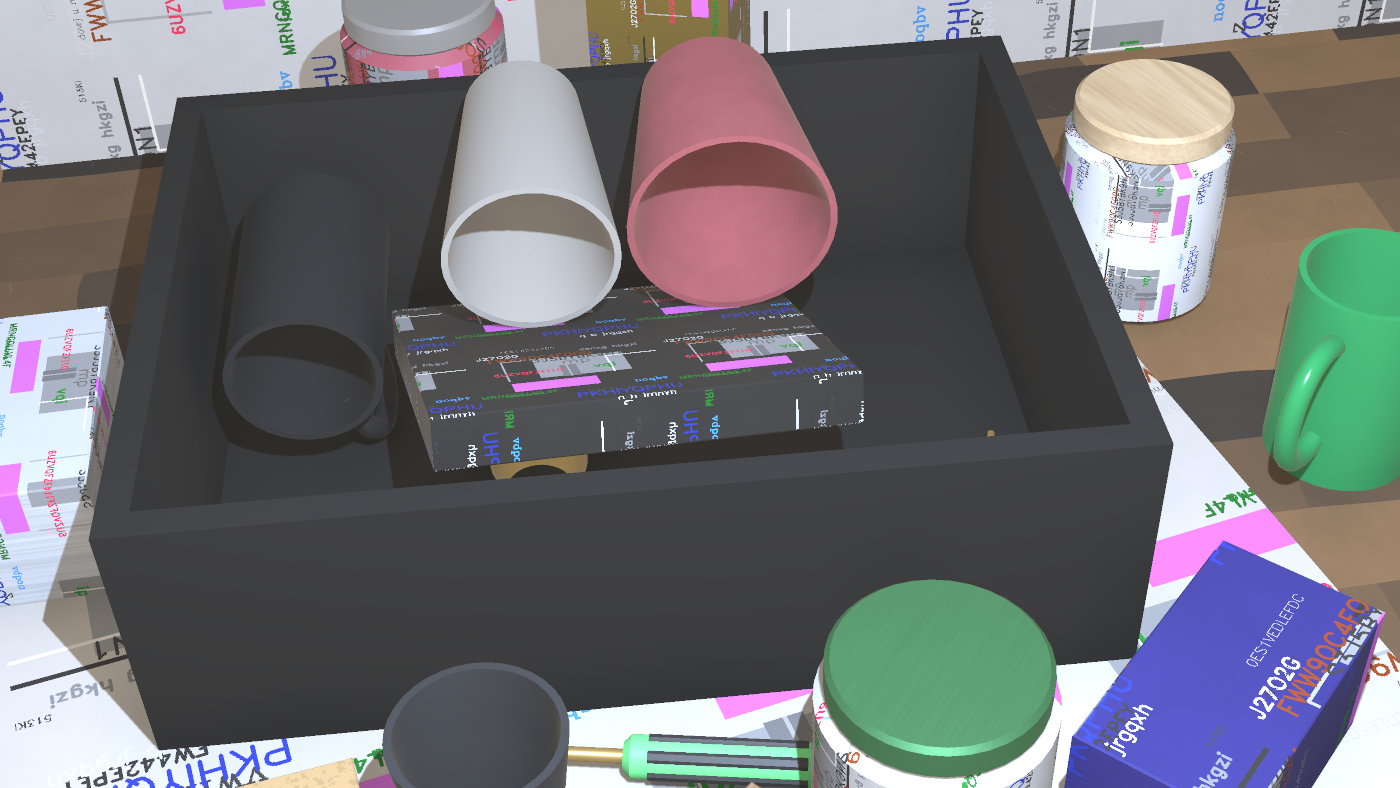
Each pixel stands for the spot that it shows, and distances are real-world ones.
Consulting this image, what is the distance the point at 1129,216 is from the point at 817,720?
354mm

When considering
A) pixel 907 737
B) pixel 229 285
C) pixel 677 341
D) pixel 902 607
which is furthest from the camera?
pixel 229 285

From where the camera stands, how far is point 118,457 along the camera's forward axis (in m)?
0.730

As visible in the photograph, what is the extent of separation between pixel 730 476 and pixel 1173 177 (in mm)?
310

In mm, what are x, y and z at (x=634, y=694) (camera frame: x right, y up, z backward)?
(-27, -122, -782)

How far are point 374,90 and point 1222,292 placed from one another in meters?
0.436

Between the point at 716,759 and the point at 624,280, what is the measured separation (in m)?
0.327

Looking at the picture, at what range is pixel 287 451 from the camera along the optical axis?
0.905m

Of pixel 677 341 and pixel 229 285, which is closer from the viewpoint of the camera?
pixel 677 341

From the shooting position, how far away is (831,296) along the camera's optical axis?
98.2cm

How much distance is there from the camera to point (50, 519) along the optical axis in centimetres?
81.0

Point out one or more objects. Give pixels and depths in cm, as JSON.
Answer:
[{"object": "mug", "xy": [1340, 365], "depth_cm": 82.8}, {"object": "cup", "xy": [724, 193], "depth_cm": 90.7}]

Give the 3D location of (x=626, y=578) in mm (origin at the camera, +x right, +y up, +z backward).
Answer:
(-28, -71, -738)

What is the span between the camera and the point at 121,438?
0.739 metres

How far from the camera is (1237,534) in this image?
0.851 metres

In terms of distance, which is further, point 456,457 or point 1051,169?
point 1051,169

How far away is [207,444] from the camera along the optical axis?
0.861 metres

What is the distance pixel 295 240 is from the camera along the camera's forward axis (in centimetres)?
86.3
